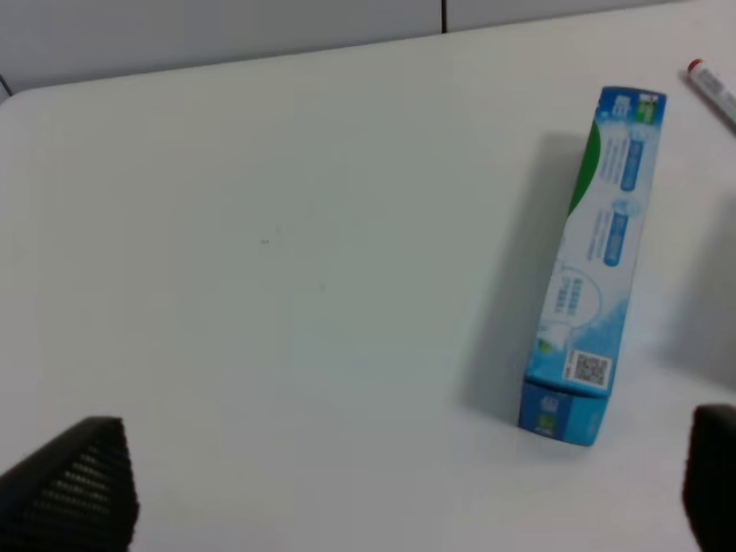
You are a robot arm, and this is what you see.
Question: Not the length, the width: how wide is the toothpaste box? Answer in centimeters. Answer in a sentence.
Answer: To fit around the toothpaste box, the fingers should spread 4.0 cm.

